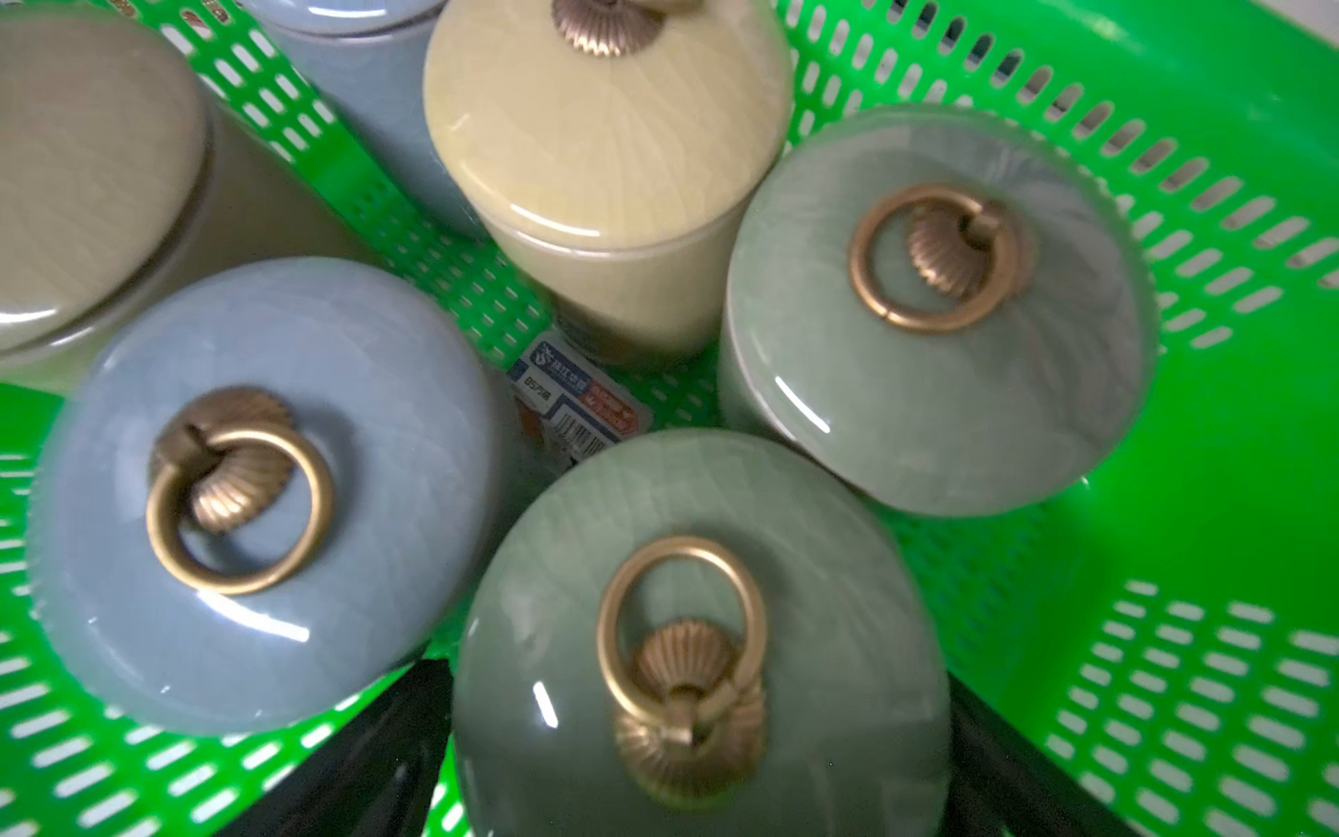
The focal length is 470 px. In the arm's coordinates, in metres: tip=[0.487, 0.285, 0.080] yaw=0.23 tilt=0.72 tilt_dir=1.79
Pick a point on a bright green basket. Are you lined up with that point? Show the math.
Bright green basket: at (1137, 612)
Spot straight below the gripper: (673, 682)
Error right in the picture ≈ 0.137 m
Error up in the picture ≈ 0.009 m
Picture right, in the arm's axes = (cos(yaw), sin(yaw)) = (cos(0.23), sin(0.23)) = (0.974, 0.228)
Picture up, in the arm's axes = (-sin(yaw), cos(yaw)) = (-0.228, 0.974)
Move = error right × picture right + error up × picture up = 0.137 × (0.974, 0.228) + 0.009 × (-0.228, 0.974) = (0.131, 0.040) m
New position = tip + move = (0.487, 0.285) + (0.131, 0.040) = (0.618, 0.325) m
Distance to move = √(0.131² + 0.040²) = 0.137 m
Lined up (within 0.02 m)? 0.137 ≥ 0.02, so no
